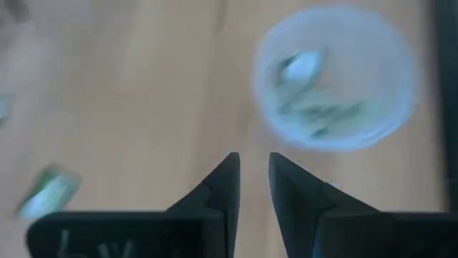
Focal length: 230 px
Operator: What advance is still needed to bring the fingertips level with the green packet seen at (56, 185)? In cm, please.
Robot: 10.5 cm
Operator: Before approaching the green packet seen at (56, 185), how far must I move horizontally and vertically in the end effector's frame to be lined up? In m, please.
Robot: 0.189 m left, then 0.083 m down
